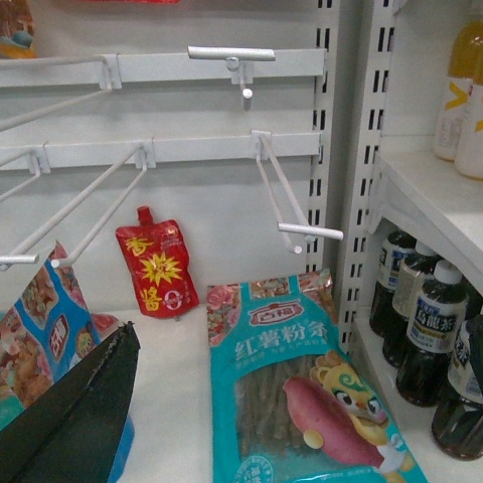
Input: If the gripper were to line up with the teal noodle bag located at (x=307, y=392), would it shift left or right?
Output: Right
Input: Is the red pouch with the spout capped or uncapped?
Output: Capped
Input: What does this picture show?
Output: A gripper reaches toward white store shelving with metal display hooks, colorful food bags, a red spouted pouch, and dark bottles on the right.
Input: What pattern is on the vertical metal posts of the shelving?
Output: The posts have columns of dark, narrow slots running up and down them.
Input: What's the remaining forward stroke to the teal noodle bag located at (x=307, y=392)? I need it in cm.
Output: 22.6 cm
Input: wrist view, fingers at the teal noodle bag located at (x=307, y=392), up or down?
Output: Down
